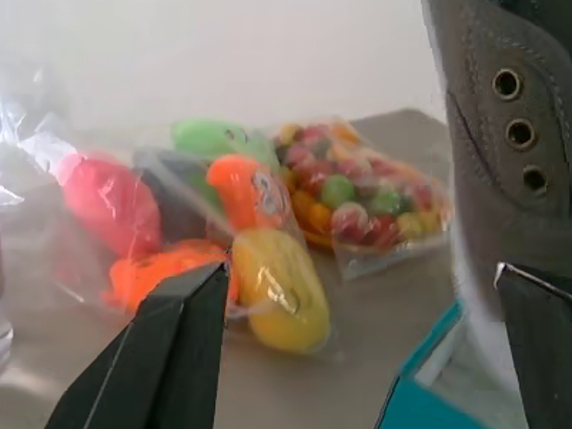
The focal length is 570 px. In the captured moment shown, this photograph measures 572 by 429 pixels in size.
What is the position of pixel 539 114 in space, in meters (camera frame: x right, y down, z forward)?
(0.061, -0.024, 0.134)

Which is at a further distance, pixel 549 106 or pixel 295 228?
pixel 295 228

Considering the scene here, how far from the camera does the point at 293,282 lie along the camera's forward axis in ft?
1.251

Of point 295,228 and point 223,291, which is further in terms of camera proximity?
point 295,228

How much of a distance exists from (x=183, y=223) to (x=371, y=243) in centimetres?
16.4

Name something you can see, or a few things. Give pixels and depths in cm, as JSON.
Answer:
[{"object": "grey shoe", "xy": [547, 124], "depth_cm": 13.3}]

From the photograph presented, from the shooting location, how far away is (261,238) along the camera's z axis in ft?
1.299

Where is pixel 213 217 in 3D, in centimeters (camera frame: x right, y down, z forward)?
(-5.1, 0.3, 40.0)

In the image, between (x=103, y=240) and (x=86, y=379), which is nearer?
(x=86, y=379)

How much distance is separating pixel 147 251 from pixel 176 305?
31.2 centimetres

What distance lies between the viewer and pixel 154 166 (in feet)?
1.298

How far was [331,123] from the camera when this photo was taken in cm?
62.3

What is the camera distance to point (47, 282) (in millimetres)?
392

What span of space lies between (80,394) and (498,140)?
0.115 meters

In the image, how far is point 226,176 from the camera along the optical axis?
0.423 metres

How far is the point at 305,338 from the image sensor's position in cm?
37.3

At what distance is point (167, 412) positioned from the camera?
0.212 feet

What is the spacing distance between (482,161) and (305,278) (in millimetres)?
255
